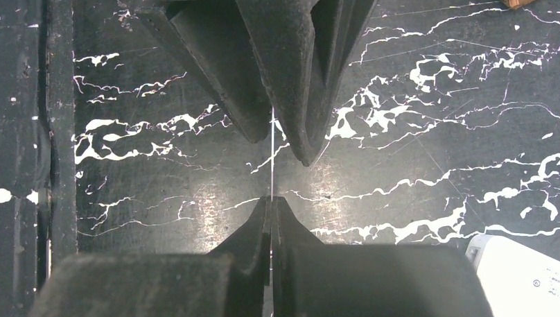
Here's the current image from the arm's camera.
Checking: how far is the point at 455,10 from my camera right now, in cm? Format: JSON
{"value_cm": 28.1}

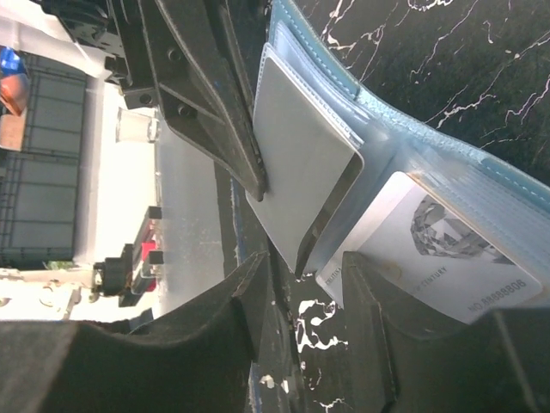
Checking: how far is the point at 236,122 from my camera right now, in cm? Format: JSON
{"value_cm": 15.8}

